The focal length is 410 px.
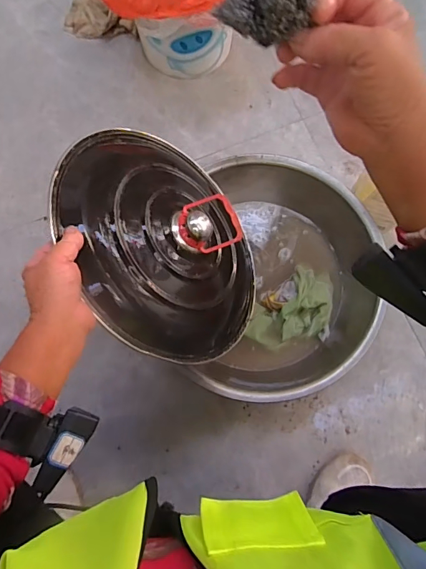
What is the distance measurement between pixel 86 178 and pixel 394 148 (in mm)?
344

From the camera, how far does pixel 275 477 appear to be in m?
0.660

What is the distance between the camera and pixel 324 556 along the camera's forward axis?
0.232m

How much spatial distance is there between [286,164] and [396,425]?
18.67 inches

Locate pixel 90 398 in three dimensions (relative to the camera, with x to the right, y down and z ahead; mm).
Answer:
(-203, 191, 688)

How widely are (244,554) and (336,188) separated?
0.541 m

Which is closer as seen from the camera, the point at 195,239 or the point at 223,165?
the point at 195,239

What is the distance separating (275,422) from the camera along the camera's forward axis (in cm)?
67.8

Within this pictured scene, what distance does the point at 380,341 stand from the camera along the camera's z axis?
699 mm

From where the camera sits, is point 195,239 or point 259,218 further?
point 259,218

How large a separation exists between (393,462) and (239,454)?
256mm

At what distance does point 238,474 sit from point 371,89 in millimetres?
603

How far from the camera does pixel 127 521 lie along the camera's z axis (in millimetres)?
249

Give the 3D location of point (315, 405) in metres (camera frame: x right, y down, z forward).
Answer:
(0.174, 0.204, 0.683)

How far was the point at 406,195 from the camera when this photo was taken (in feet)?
0.862

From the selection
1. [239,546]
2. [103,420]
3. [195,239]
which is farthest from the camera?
[103,420]

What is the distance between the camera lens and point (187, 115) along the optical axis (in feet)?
2.642

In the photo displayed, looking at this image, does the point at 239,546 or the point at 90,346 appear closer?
the point at 239,546

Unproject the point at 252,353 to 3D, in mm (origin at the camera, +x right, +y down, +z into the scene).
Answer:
(68, 116, 683)

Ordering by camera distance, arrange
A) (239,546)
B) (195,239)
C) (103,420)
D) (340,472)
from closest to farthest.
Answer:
(239,546)
(195,239)
(340,472)
(103,420)

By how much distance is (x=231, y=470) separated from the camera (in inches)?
26.07

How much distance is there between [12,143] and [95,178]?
1.391 ft

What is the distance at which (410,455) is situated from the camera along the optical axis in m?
0.664
